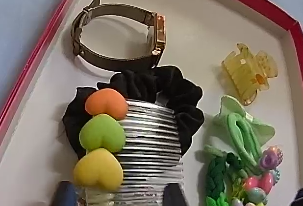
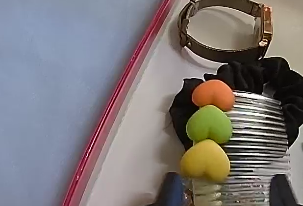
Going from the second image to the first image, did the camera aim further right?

Yes.

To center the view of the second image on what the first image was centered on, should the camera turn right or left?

Right.

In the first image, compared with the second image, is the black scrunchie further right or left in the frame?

Left.

